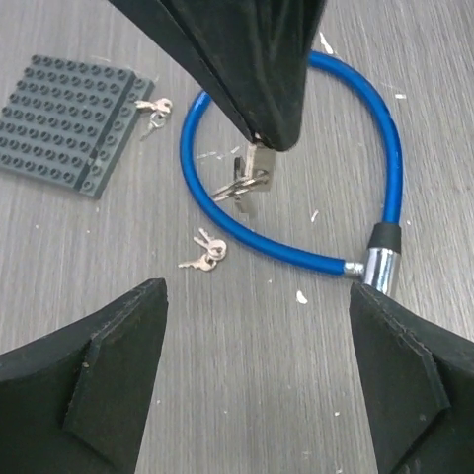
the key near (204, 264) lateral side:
left
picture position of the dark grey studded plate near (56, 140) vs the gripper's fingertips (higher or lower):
higher
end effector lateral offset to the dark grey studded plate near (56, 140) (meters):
left: 0.190
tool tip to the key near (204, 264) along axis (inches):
4.8
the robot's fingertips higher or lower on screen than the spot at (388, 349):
higher
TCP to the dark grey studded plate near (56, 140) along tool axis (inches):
9.6
